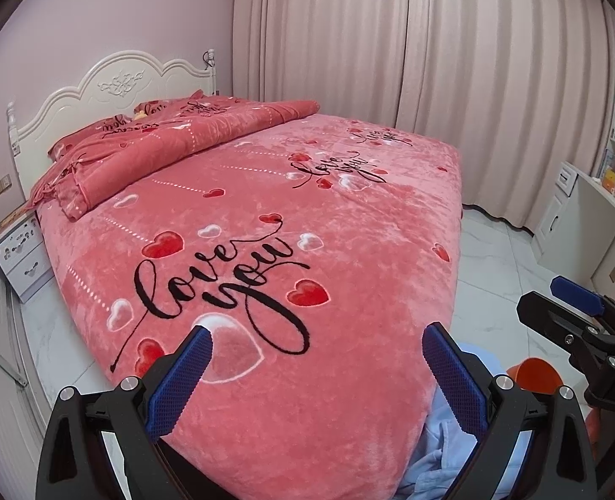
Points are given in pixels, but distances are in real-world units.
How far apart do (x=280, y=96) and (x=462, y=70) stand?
1509mm

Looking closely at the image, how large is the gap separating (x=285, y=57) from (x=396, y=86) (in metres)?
0.976

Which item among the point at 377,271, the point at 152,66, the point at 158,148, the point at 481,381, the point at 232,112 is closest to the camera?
the point at 481,381

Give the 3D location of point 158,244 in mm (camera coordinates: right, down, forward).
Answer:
(-296, -14, 457)

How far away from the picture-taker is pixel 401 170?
2.703 feet

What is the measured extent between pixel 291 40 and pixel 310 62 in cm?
28.7

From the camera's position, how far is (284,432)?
212 mm

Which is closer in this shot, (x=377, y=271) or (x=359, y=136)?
(x=377, y=271)

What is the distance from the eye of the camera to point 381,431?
22.2 centimetres

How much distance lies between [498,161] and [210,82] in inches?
100.03

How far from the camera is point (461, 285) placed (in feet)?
3.659

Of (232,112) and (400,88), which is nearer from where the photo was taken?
(232,112)

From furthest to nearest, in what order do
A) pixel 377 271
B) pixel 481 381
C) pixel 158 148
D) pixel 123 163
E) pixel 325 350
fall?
pixel 158 148 → pixel 123 163 → pixel 377 271 → pixel 325 350 → pixel 481 381

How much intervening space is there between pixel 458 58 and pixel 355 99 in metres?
0.872

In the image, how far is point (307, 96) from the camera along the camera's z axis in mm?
1895

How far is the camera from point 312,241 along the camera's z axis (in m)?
0.470

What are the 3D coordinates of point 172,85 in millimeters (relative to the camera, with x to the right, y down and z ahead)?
(-1148, -1394, 1656)

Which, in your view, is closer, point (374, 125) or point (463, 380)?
point (463, 380)

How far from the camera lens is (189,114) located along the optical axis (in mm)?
1254

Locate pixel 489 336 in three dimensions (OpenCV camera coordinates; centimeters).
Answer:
(77.8, 36.5, 87.2)

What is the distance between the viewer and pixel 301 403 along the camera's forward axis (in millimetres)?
238

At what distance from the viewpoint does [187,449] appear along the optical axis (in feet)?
0.621

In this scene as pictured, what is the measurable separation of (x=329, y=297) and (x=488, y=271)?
1294 mm
